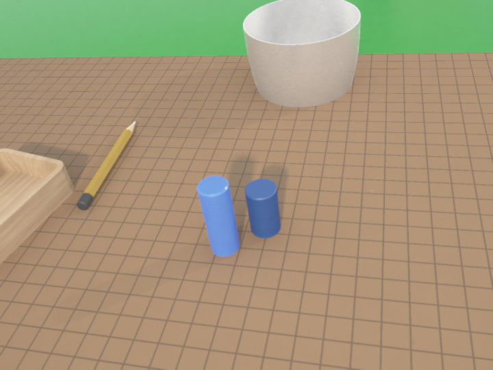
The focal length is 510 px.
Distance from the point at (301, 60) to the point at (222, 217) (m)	0.199
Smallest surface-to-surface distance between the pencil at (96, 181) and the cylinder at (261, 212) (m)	0.142
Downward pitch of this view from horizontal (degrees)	40
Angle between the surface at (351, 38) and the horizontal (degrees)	89
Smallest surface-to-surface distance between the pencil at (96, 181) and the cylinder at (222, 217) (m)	0.119
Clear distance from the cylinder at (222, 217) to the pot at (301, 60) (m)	0.177
